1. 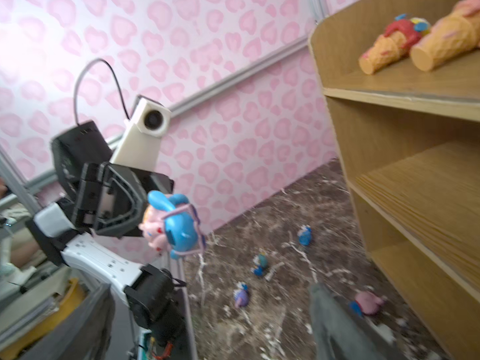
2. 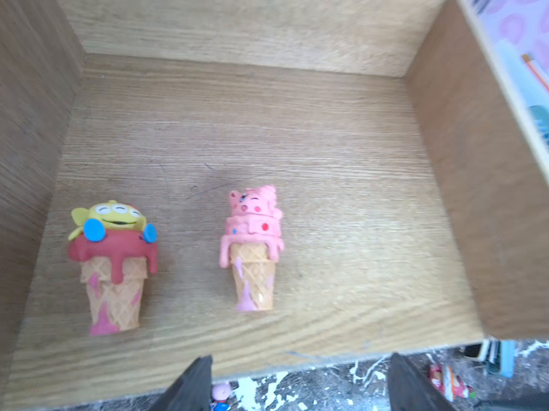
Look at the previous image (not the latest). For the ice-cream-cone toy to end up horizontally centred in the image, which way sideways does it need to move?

Left.

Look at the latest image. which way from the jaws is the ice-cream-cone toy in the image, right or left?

Left.

